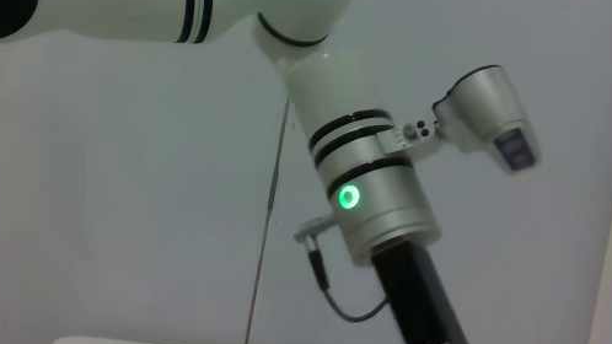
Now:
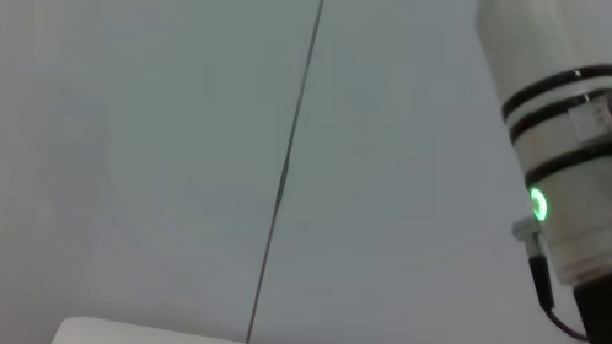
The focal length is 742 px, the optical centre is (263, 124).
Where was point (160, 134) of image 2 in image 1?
[147, 148]
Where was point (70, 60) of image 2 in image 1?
[53, 77]
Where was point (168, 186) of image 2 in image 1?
[157, 199]
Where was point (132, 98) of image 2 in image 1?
[117, 113]
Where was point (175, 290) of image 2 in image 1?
[168, 304]
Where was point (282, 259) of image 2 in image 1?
[275, 269]
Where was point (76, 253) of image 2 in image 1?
[67, 271]
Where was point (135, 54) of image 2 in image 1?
[118, 68]
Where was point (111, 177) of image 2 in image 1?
[99, 193]
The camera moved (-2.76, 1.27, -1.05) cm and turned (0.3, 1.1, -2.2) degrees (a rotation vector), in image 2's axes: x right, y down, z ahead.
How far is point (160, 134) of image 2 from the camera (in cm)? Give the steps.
Match in image 1: (147, 148)
Lens distortion: small
Corrected for the turn = (147, 148) rotated by (-0.3, -1.1, 2.2) degrees = (131, 147)
Shift in x = 131 - 160 = -29 px
Pixels from centre = 131 - 263 = -132 px
Depth = (focal length * move right - pixels from centre * move ahead) / shift = (742 * (-2.76) - (-132) * (-1.05)) / (-29) = (-2047.92 - 138.6) / (-29) = -2186.52 / (-29) = 75.4 cm
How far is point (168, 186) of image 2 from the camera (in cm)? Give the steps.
Match in image 1: (157, 199)
Lens distortion: small
Corrected for the turn = (157, 199) rotated by (-0.3, -1.1, 2.2) degrees = (139, 199)
Shift in x = 139 - 168 = -29 px
Pixels from centre = 139 - 263 = -124 px
Depth = (focal length * move right - pixels from centre * move ahead) / shift = (742 * (-2.76) - (-124) * (-1.05)) / (-29) = (-2047.92 - 130.2) / (-29) = -2178.12 / (-29) = 75.1 cm
